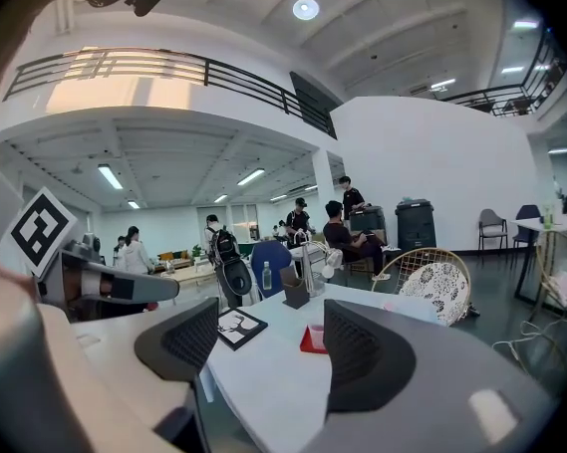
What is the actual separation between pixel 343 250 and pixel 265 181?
3597 mm

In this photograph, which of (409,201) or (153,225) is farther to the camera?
(153,225)

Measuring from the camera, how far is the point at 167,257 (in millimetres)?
4351

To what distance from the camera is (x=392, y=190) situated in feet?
7.942

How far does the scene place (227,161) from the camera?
2.770 meters

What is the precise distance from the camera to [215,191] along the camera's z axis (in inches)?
190.77

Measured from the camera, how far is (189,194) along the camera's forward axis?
455.0 cm

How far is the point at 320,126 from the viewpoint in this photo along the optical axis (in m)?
3.166

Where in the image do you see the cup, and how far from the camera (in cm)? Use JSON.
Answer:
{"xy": [316, 336], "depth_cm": 33.7}

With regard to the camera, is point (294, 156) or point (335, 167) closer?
point (294, 156)

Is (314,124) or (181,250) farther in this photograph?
(181,250)

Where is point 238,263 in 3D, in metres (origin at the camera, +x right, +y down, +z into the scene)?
(-0.518, 0.430, 1.672)

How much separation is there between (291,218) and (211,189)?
127.09 inches

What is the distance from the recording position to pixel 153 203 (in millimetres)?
4175

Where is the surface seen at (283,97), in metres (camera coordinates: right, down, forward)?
(0.041, -2.450, 2.351)

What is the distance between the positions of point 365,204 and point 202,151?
128.56 inches

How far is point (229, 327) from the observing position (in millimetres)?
450

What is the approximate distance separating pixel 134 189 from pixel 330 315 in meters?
5.013
